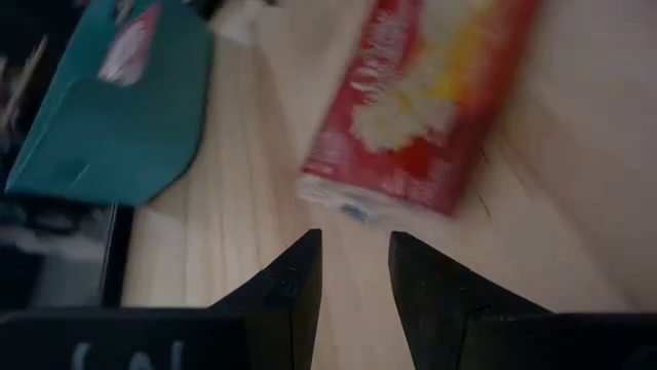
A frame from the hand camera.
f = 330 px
From this vantage point, how far off is the spot at (533, 292) in cm? No need to be exact. Spell it out.
Answer: Twelve centimetres
In the actual world, the spot at (580, 233) is how far from the spot at (51, 43) in cm? No need to be exact. Spell it out.
Answer: Four hundred thirty-five centimetres
How far is the spot at (516, 28) beyond the spot at (538, 266) as seen from the camera in cm? No need to be exact. Spell it out.
Answer: Two centimetres
I need to know if the spot at (495, 75) is closer than 6 centimetres to the camera.
Answer: No
Who's farther from the camera here, the spot at (51, 43) or the spot at (242, 232)?
Answer: The spot at (51, 43)
